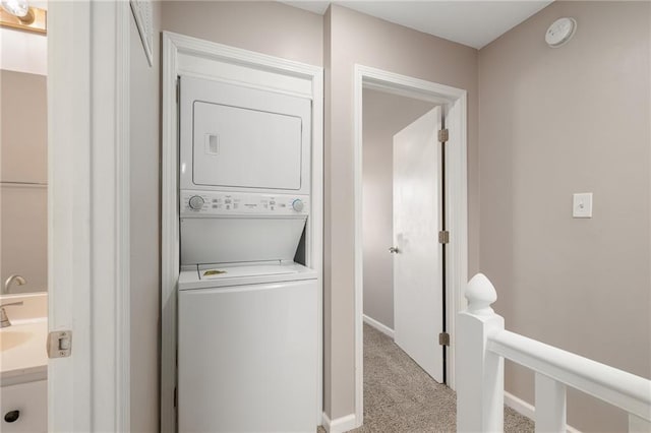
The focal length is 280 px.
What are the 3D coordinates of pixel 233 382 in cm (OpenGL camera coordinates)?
(-43, -78, -133)

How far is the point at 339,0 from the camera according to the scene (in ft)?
5.46

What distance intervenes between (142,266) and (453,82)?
7.36 feet

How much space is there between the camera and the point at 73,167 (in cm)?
63

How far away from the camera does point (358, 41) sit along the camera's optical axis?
1.77 m

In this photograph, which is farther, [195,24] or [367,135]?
[367,135]

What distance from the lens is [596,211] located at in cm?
148

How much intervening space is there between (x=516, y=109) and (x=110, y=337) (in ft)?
7.79

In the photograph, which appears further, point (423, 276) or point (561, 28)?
point (423, 276)

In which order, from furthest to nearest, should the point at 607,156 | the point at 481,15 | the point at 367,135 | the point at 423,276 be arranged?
1. the point at 367,135
2. the point at 423,276
3. the point at 481,15
4. the point at 607,156

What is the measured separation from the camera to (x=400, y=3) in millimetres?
1707

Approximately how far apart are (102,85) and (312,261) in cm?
130

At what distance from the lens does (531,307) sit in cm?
180

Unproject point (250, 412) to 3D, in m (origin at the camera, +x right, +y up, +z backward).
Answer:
(-0.36, -0.94, -1.36)

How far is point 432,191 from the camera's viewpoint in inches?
88.3

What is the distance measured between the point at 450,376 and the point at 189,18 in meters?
2.83

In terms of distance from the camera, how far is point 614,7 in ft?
4.64

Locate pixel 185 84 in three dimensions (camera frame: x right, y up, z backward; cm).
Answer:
(-72, 67, -145)

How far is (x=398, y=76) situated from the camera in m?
1.88

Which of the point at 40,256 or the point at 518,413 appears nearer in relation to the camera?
the point at 40,256

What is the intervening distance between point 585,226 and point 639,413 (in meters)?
1.43

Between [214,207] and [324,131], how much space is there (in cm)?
80

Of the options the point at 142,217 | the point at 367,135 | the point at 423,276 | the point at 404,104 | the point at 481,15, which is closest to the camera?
the point at 142,217
